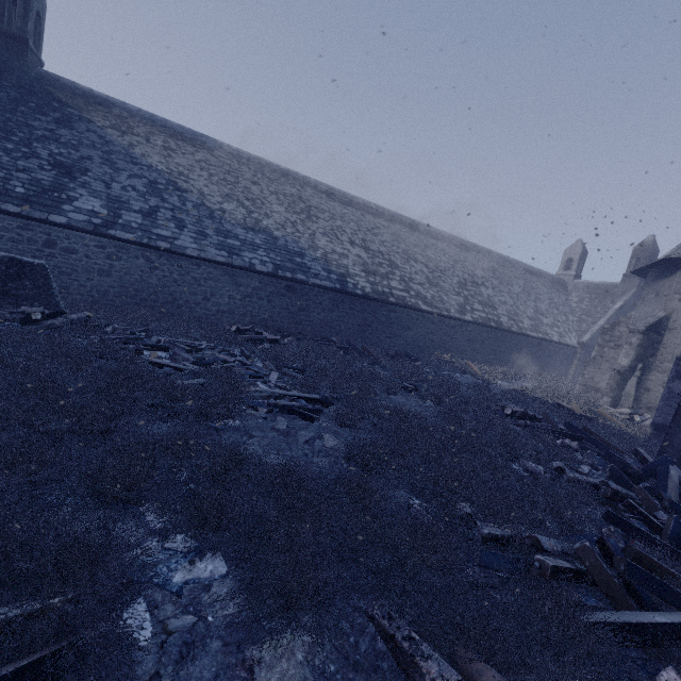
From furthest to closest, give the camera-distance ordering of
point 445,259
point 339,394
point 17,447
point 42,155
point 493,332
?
point 445,259
point 493,332
point 42,155
point 339,394
point 17,447

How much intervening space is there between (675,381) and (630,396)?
4585mm

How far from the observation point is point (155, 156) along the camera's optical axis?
15008 millimetres

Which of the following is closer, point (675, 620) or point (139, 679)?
point (139, 679)

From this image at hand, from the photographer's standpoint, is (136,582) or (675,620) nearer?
(136,582)

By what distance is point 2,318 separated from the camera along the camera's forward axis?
8.01 meters

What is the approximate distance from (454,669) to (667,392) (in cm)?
1295

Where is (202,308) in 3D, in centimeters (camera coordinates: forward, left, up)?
(1367, 553, 130)

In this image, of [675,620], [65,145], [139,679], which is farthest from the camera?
[65,145]

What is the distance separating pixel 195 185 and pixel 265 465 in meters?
15.0

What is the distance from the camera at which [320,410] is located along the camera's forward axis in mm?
7141

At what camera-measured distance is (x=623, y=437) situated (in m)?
10.5

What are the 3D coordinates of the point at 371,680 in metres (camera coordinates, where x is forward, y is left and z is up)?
(2.43, -0.22, -2.42)

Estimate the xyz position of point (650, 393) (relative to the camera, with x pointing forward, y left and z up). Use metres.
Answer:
(14.64, -13.34, -2.26)

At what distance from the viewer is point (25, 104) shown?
42.9 ft

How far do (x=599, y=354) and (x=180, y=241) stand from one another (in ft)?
69.2

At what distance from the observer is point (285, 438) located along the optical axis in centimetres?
586

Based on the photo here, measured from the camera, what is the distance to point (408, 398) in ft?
33.2

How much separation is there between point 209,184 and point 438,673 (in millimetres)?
17699

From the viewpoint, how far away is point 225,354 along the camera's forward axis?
34.4ft

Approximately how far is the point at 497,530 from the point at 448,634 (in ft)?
5.52

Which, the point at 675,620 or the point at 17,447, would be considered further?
the point at 17,447

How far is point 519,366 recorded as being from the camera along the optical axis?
23547 millimetres
